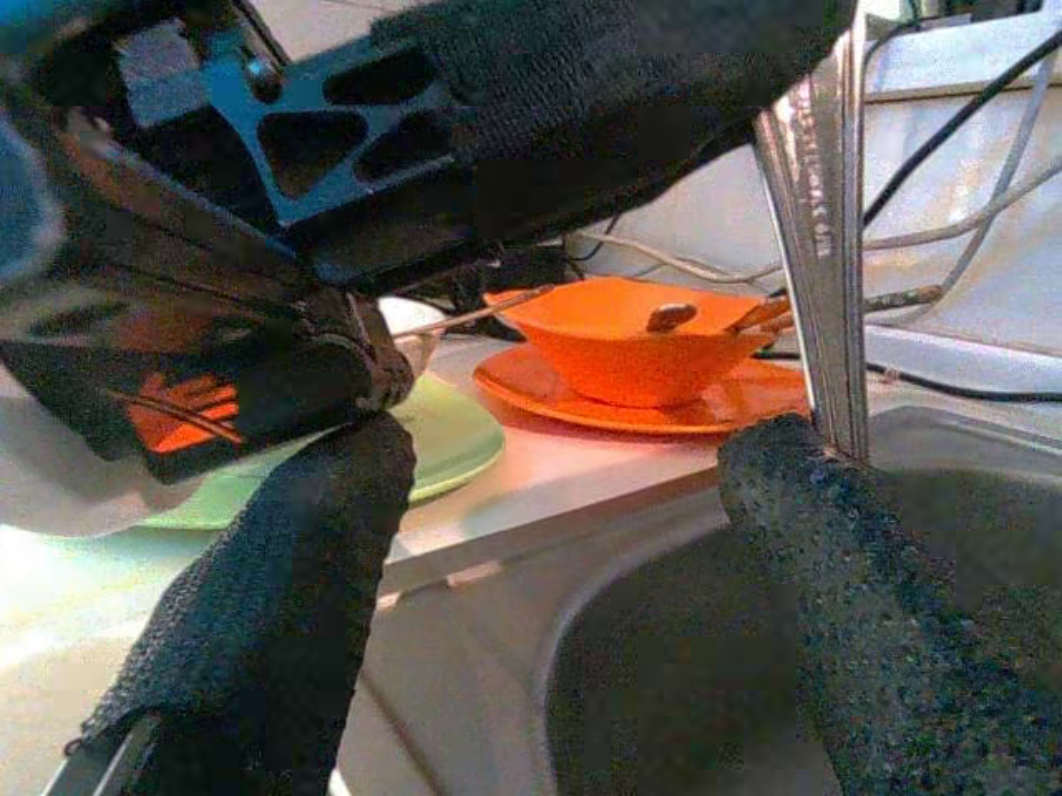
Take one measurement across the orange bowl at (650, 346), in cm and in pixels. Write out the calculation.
Physical size ≈ 13.1 cm
Opposite edges: (516, 326), (741, 360)
Apparent size = √((741 − 516)² + (360 − 326)²) = 228 px
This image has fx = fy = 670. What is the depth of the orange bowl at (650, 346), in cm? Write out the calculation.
Depth = focal length × physical size ÷ apparent size = 670 × 13.1 ÷ 228 = 38.5 cm
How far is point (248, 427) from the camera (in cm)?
7.5
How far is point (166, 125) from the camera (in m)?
0.072
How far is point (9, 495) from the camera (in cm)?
7.4
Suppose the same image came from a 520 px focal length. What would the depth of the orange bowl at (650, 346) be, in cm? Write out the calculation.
Depth = focal length × physical size ÷ apparent size = 520 × 13.1 ÷ 228 = 29.9 cm
